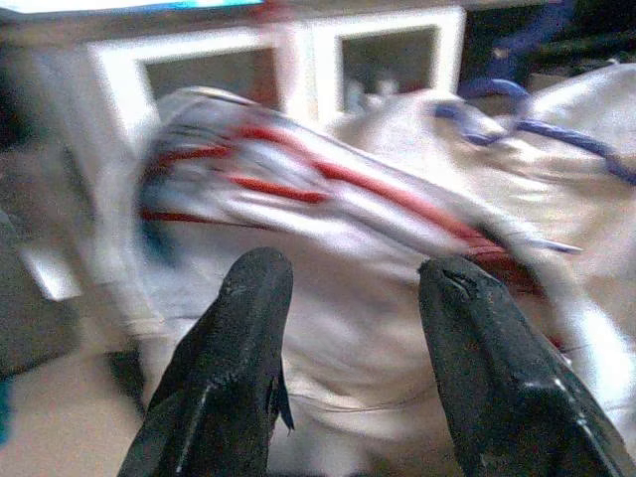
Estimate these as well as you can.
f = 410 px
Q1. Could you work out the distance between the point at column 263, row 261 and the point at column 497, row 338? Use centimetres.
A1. 5.0 centimeters

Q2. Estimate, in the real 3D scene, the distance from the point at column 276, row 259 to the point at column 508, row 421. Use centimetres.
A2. 5.6 centimeters

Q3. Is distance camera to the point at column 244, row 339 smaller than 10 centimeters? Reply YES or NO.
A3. YES

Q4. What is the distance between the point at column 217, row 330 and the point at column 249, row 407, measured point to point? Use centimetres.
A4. 1.4 centimeters

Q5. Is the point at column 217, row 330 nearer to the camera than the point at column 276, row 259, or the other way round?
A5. the point at column 217, row 330

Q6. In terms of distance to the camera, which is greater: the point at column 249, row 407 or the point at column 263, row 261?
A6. the point at column 263, row 261

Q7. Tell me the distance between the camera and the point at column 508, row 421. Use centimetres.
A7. 6.1 centimeters

